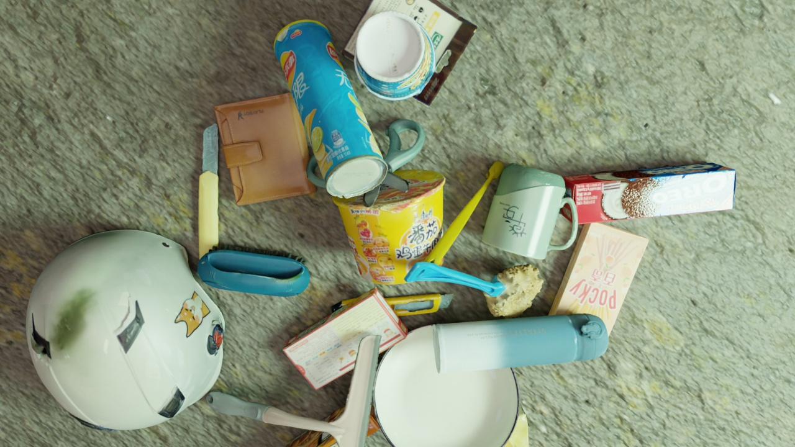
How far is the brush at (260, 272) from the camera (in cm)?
73.8
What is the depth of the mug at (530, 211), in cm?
71.8
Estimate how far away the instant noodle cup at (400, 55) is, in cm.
62.3
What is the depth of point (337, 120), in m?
0.61
